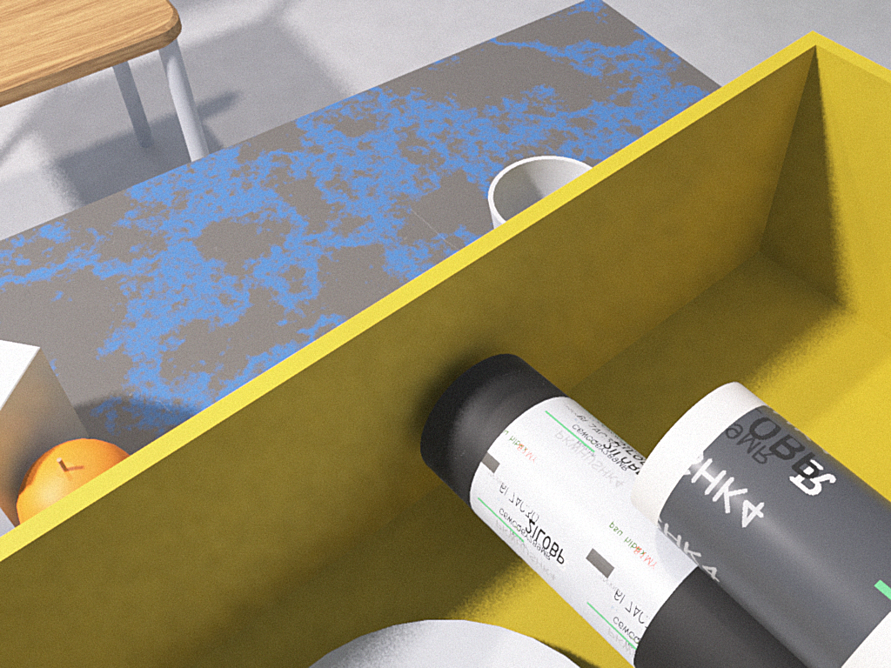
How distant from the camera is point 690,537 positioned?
0.393 meters

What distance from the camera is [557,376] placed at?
0.613m

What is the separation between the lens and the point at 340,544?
1.834ft

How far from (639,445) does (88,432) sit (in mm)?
340

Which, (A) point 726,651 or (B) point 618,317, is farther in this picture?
(B) point 618,317

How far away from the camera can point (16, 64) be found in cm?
128.0

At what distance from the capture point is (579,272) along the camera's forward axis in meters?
0.554

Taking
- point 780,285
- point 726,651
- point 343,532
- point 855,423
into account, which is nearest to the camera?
point 726,651

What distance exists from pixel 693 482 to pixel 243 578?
0.242 meters

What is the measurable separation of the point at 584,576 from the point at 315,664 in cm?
14.9

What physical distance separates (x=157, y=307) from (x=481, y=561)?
295 mm

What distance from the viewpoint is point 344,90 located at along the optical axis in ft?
6.477

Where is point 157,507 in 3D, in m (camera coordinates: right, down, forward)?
(-0.122, 0.074, 0.432)

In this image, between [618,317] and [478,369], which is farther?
[618,317]

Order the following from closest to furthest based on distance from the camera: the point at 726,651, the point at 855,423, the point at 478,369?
the point at 726,651
the point at 478,369
the point at 855,423

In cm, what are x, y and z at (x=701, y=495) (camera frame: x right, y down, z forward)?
(9.7, 6.1, 38.5)

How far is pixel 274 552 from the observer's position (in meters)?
0.517

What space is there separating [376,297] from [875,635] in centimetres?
42.0

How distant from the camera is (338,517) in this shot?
53.9 centimetres

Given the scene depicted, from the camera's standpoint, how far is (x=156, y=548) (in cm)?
44.8

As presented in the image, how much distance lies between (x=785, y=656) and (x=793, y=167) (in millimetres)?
342

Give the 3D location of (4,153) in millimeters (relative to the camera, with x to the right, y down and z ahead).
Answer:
(-822, -337, 1893)
